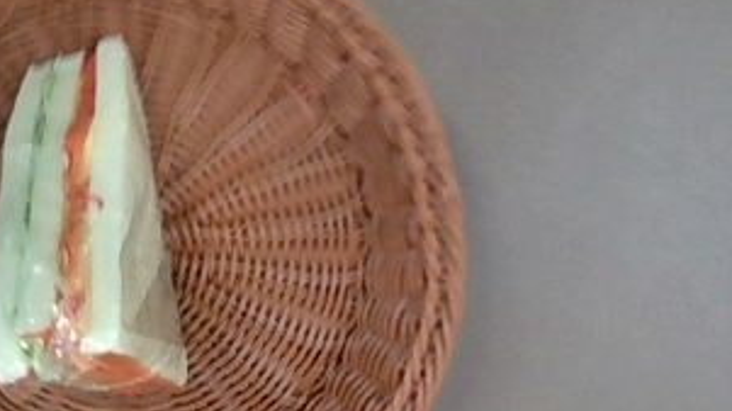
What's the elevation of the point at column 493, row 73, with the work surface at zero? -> 0.0cm
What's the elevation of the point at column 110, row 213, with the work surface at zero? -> 8.7cm
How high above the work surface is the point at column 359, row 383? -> 2.9cm
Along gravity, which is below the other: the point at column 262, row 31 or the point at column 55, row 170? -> The point at column 262, row 31
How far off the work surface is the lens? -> 42.9cm
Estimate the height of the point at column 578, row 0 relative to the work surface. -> 0.0cm
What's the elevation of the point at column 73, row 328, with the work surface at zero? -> 11.9cm
